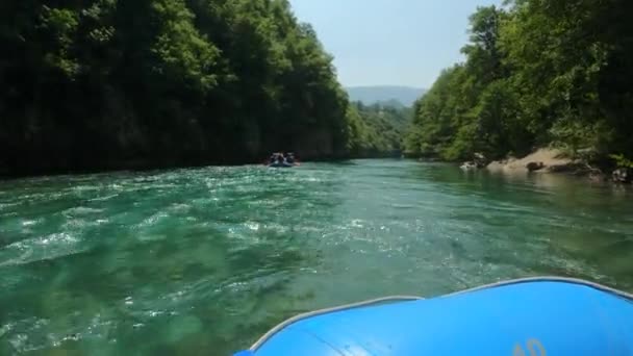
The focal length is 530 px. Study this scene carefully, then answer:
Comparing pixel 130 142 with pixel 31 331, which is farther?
pixel 130 142

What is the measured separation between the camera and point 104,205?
1242 cm

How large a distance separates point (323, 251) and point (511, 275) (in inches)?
108

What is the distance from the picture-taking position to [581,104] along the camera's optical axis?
67.1 ft

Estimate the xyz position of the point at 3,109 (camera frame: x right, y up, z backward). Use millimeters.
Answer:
(-13929, 3036, -23609)

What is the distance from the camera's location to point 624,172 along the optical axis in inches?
723

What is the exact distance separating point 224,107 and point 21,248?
33282mm

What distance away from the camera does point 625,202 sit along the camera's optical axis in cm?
1349

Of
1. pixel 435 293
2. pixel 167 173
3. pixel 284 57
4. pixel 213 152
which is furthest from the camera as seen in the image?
pixel 284 57

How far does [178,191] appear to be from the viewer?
15898 millimetres

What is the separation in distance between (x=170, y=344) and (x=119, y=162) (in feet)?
89.1

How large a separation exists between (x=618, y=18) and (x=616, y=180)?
18.3ft

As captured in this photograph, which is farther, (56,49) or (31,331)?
(56,49)

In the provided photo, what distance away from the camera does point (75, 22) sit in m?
25.4

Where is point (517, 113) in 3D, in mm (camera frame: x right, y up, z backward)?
(11896, 3781, -31312)

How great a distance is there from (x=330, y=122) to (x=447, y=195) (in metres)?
50.9

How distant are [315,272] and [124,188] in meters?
11.0

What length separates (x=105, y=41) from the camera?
27906 millimetres

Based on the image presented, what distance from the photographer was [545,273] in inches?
269

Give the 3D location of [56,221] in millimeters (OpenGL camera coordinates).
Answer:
(-4956, -824, -10117)

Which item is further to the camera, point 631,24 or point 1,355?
point 631,24

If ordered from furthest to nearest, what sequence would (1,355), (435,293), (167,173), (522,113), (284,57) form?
(284,57) > (522,113) > (167,173) > (435,293) > (1,355)

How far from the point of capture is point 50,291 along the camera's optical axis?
588cm
